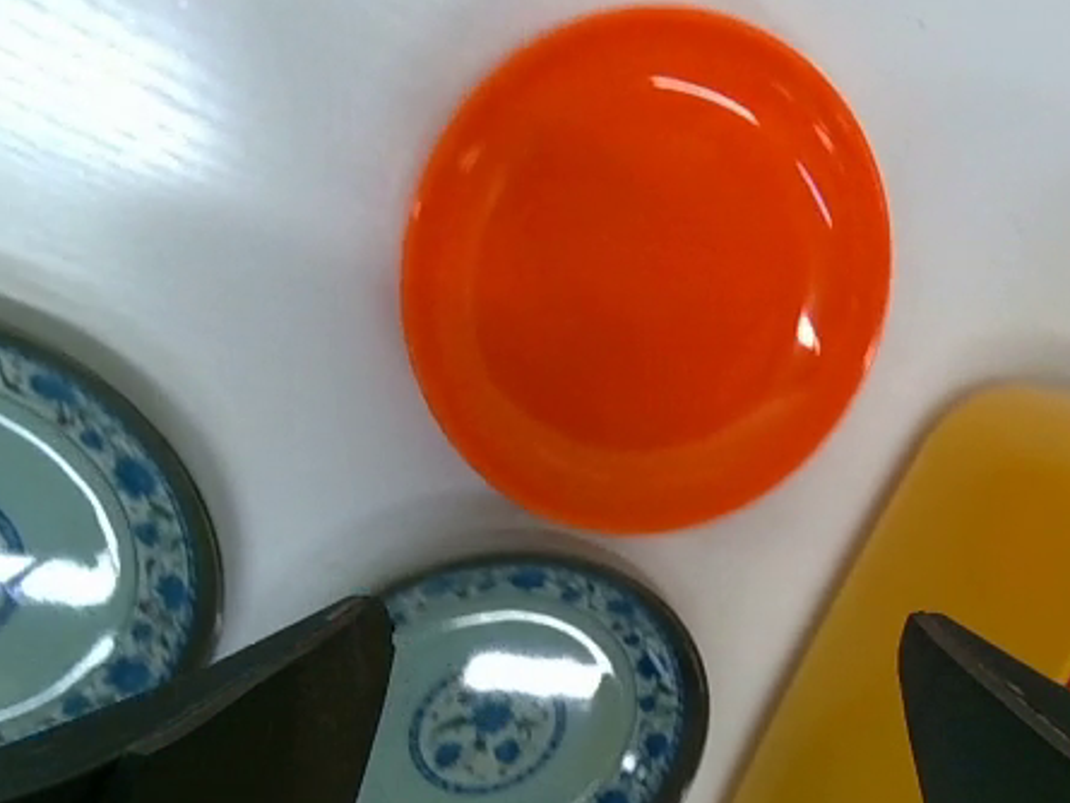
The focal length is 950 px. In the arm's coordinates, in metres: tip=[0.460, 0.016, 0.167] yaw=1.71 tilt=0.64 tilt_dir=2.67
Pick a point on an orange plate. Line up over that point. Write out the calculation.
Orange plate: at (645, 258)
Going straight down, the gripper lands at: (465, 411)
Error right in the image ≈ 0.057 m
Error up in the image ≈ 0.040 m
Image right, in the arm's axes = (cos(yaw), sin(yaw)) = (cos(1.71), sin(1.71)) = (-0.139, 0.990)
Image up, in the arm's axes = (-sin(yaw), cos(yaw)) = (-0.990, -0.139)
Move = error right · image right + error up · image up = 0.057 · (-0.139, 0.990) + 0.040 · (-0.990, -0.139) = (-0.048, 0.051) m
New position = tip + move = (0.460, 0.016) + (-0.048, 0.051) = (0.412, 0.067) m
Length of the move = √((-0.048)² + 0.051²) = 0.070 m
Lined up before moving (within 0.02 m)? 0.070 ≥ 0.02, so no
